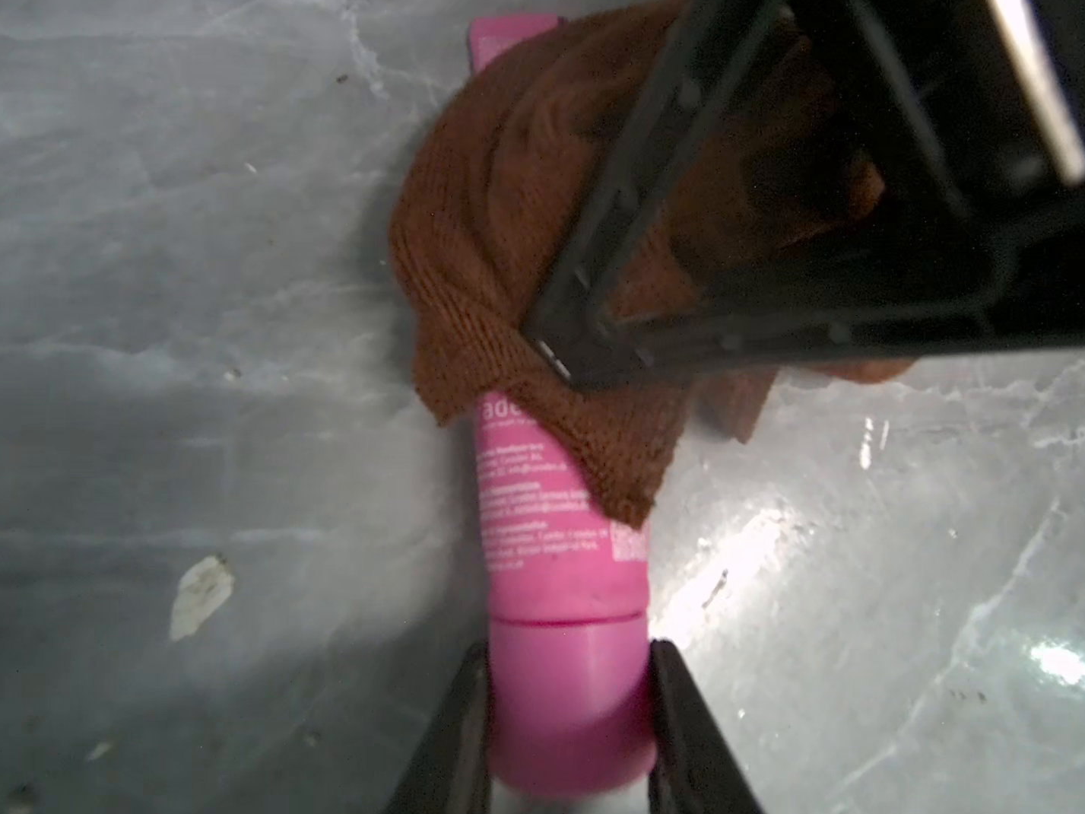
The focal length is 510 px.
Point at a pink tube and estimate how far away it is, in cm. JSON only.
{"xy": [572, 741], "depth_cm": 8.3}
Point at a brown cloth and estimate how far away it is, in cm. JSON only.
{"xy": [496, 186], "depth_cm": 9.2}
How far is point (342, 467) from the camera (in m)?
0.10
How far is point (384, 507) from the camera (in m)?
0.10
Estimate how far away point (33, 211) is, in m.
0.10
